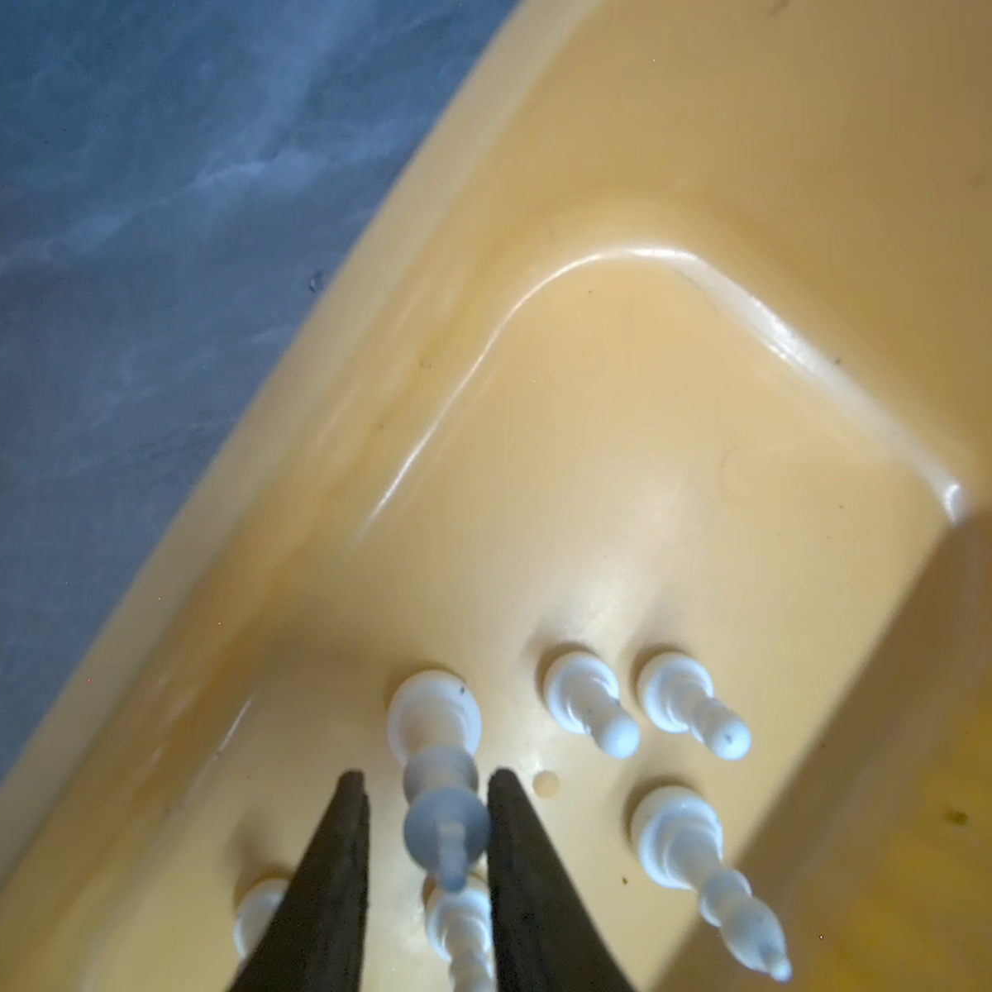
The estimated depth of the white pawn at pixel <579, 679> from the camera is 11.6 centimeters.
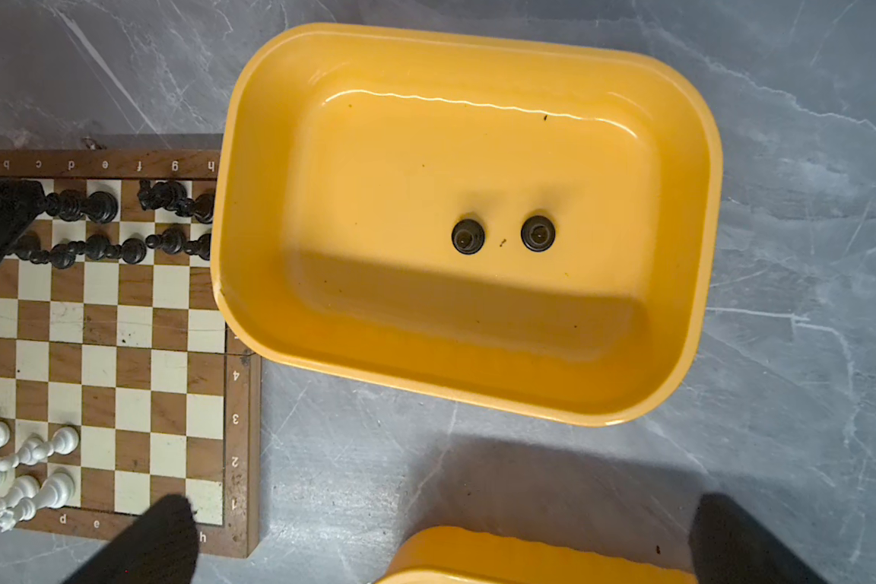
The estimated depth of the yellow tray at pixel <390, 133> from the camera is 31.8 centimeters.
